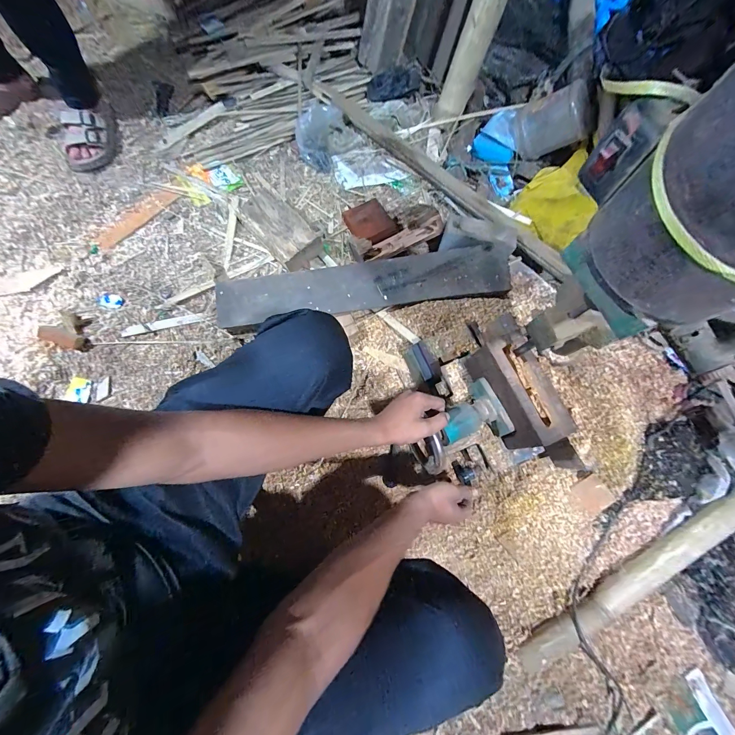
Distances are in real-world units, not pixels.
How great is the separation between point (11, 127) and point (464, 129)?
1406 mm

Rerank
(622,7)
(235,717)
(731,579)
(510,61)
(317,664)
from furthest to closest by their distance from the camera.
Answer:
(510,61) → (622,7) → (731,579) → (317,664) → (235,717)

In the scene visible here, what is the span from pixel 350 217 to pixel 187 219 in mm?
487

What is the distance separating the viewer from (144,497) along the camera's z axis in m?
0.386

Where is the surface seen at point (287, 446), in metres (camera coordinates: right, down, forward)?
(-0.097, 0.095, 0.396)

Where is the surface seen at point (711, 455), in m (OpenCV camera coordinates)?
(0.714, 0.183, 0.682)

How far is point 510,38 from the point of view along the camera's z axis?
1.018m

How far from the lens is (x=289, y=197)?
99.2 centimetres

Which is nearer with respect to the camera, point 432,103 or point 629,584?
point 629,584

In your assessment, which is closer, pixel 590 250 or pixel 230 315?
pixel 590 250

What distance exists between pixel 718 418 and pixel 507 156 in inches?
34.79

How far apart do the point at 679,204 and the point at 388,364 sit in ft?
2.076

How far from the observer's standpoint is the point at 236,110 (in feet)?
3.441

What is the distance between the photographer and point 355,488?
0.748m

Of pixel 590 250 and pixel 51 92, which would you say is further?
pixel 51 92

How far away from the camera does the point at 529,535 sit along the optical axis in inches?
26.12

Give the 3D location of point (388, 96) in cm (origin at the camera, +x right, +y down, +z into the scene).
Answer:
(7.0, -89.8, 108.9)

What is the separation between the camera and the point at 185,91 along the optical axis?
1099 mm

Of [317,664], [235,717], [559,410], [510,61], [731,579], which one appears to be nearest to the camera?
[235,717]

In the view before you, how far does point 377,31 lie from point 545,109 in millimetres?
584

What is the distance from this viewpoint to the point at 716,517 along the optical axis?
0.648m

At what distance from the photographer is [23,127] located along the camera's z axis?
101.3 centimetres

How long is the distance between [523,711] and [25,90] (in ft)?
7.017
